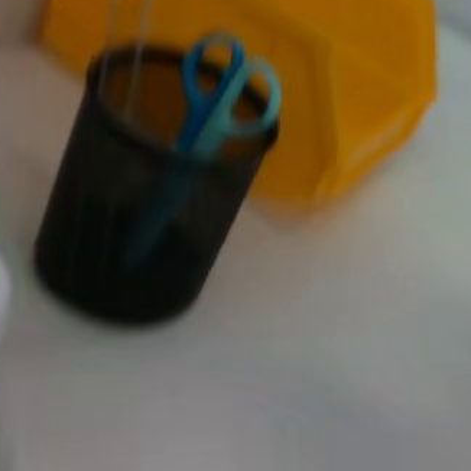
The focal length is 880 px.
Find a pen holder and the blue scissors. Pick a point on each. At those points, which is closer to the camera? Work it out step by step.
Pen holder: pixel (124, 185), depth ≈ 34.8 cm
Blue scissors: pixel (211, 124), depth ≈ 38.3 cm
Depths: 34.8 < 38.3
Closer: pen holder
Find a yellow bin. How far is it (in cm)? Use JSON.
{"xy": [343, 26], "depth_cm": 56.5}
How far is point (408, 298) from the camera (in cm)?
48.3
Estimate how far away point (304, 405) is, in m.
0.392
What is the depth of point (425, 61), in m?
0.551
